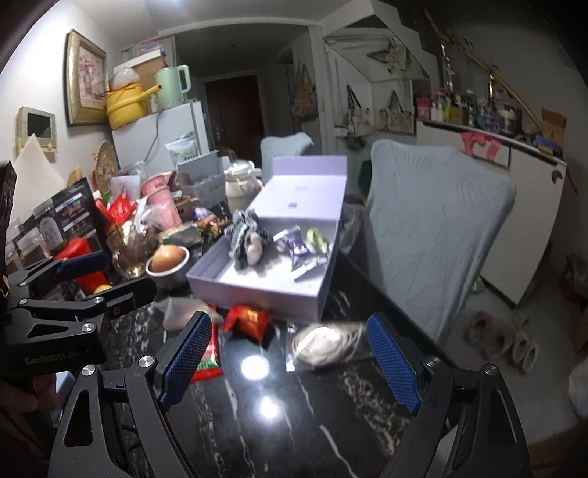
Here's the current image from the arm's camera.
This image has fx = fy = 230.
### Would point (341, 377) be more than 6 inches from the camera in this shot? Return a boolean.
true

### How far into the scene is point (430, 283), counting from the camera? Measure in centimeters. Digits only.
46.6

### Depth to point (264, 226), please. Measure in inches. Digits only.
20.1

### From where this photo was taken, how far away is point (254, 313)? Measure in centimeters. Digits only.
30.7

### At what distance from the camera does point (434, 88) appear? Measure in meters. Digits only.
1.192

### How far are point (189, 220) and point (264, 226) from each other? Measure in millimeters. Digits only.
321

